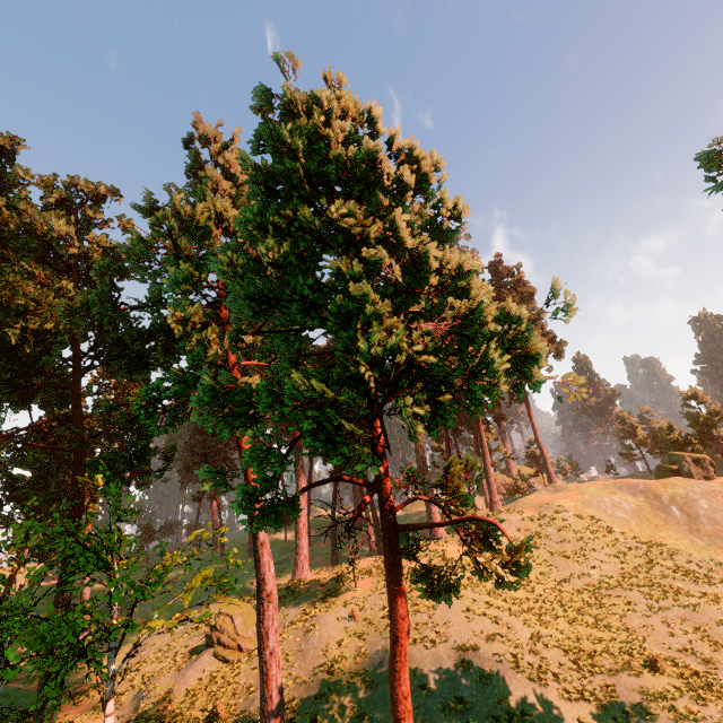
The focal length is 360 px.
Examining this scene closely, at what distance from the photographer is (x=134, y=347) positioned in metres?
21.9

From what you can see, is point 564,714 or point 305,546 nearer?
point 564,714

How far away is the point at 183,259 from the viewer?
692 inches

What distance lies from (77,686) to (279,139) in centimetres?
3925

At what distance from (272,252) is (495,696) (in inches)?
799

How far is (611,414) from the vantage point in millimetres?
78625

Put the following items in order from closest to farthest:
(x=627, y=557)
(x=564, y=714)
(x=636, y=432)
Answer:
1. (x=564, y=714)
2. (x=627, y=557)
3. (x=636, y=432)

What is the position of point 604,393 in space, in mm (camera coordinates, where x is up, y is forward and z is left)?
(-7114, 79875, -53791)

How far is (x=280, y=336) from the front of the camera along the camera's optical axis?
886 centimetres

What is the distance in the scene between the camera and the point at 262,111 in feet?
40.3

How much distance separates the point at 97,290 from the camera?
17922 millimetres

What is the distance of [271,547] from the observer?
5338 centimetres

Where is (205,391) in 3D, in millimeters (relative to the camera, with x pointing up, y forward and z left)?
(-679, 8195, 3547)

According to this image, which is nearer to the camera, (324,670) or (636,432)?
(324,670)

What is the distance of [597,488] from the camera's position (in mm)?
37094

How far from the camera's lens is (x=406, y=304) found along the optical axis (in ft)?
28.2

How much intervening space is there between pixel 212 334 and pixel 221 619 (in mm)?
20080

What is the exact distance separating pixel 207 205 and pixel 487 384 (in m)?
17.1

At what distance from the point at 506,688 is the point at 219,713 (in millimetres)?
13641

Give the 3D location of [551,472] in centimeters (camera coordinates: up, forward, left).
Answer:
(-1294, 4203, -2213)

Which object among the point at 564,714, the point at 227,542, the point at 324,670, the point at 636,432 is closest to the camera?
the point at 564,714

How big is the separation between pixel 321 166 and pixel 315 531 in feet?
190

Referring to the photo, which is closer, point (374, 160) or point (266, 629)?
point (374, 160)
